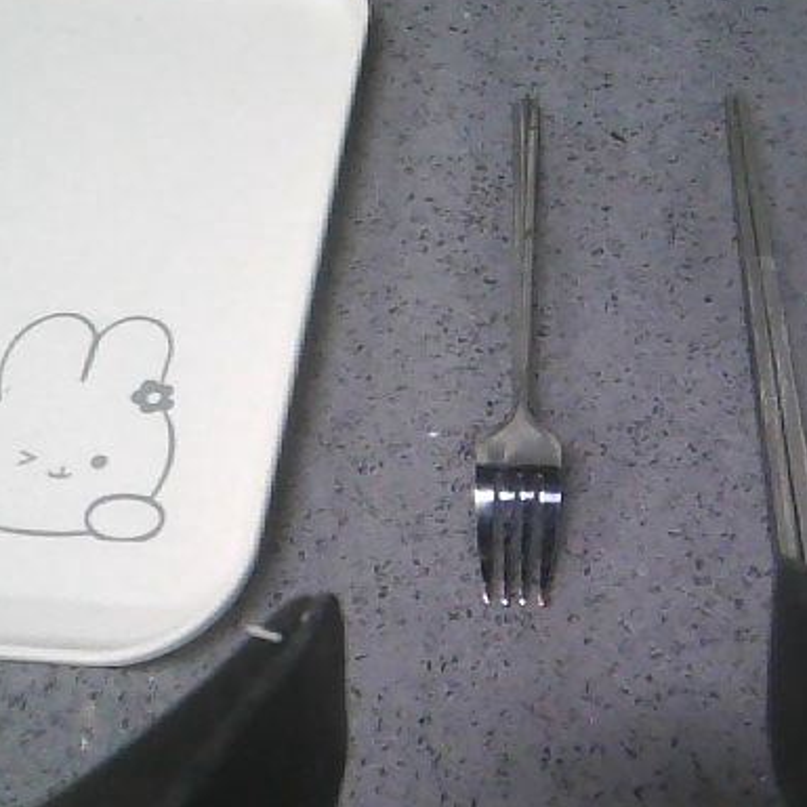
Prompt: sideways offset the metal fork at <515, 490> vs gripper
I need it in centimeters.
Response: Left 1.2 cm

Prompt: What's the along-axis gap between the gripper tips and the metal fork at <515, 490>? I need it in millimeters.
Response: 160 mm

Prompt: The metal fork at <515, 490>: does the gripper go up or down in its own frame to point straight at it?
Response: Down

